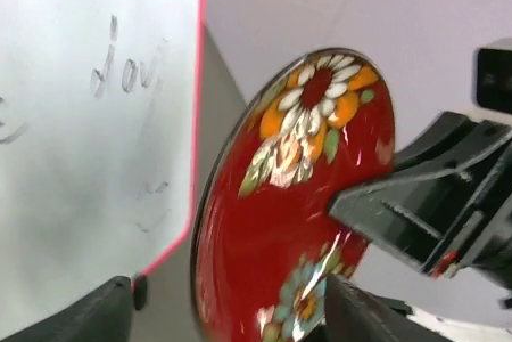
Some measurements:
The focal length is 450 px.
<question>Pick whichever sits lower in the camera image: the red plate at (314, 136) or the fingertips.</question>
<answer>the fingertips</answer>
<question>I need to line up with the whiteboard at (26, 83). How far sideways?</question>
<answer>left by 3.7 inches</answer>
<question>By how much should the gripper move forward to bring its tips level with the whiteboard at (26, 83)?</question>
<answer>around 4.0 inches</answer>
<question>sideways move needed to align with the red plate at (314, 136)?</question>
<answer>right by 1.7 inches</answer>
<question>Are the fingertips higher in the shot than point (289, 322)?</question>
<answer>yes</answer>
